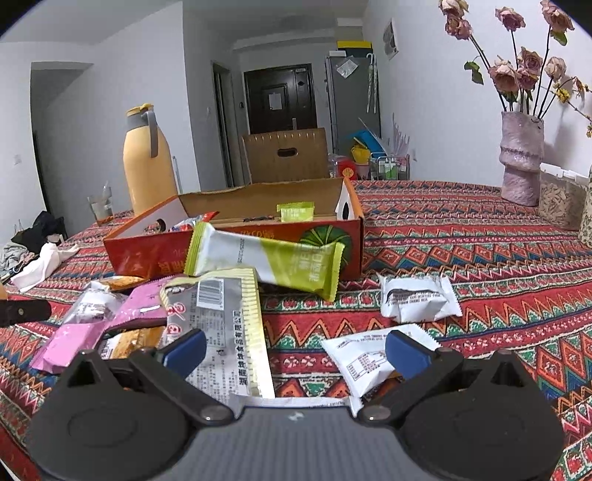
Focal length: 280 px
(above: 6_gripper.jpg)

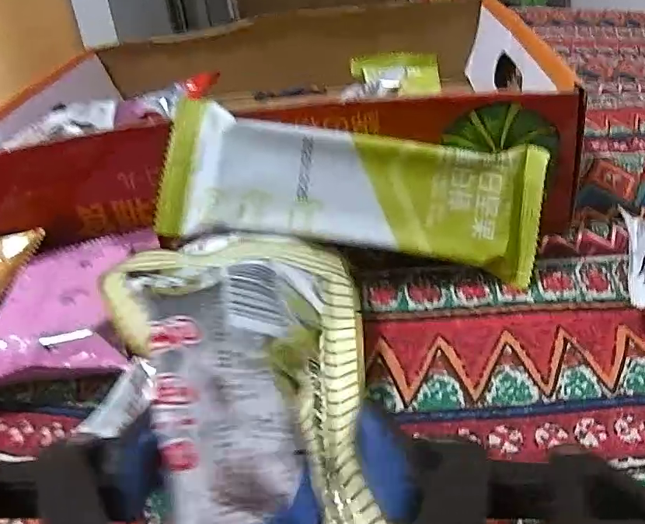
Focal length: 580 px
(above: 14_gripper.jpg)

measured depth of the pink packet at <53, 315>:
0.2 meters.
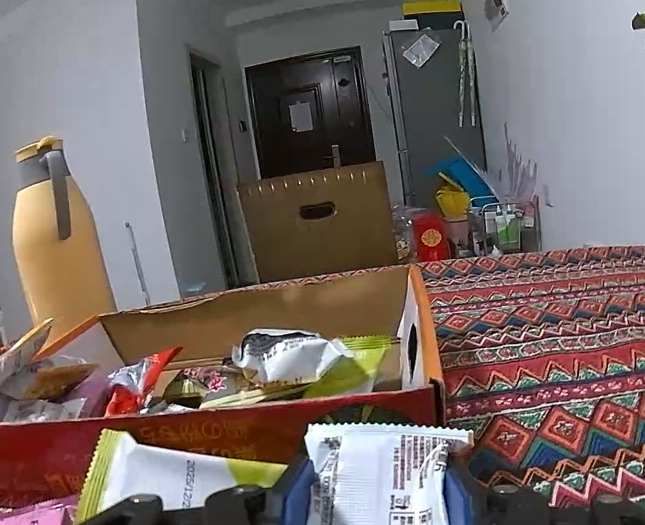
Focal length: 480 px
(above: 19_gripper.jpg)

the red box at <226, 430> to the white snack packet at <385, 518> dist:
0.1 meters.
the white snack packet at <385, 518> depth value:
0.1 meters.
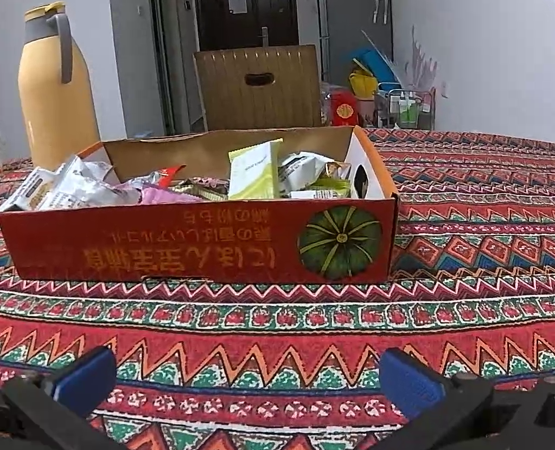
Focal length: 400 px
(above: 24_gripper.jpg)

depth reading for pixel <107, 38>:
2.5 meters.
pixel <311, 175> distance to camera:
0.4 meters.
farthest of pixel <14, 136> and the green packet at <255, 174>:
Pixel <14, 136>.
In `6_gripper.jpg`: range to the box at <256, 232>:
0.3 meters.
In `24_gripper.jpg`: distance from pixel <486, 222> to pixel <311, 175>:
0.2 meters.
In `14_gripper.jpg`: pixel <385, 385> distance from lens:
0.2 meters.
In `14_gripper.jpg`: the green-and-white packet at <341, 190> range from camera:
0.2 meters.
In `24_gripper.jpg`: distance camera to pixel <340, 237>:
0.3 meters.
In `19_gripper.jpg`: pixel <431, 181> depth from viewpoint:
3.0 meters.
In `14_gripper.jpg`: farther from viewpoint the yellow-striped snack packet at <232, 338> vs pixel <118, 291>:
Pixel <118, 291>.
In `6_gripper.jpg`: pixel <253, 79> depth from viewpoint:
4.0 meters.
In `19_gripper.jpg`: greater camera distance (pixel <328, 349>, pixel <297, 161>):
Pixel <297, 161>.
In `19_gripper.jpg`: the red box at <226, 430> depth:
0.2 meters.
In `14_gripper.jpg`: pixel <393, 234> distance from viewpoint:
0.2 meters.
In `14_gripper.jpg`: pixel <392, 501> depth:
0.1 meters.
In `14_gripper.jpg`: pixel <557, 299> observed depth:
0.2 meters.
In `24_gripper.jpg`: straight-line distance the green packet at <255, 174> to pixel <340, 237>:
0.1 meters.
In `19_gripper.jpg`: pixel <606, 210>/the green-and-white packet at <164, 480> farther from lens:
Pixel <606, 210>.
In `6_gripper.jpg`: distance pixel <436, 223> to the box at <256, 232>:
0.3 meters.
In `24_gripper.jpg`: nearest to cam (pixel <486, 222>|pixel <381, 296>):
Pixel <381, 296>.
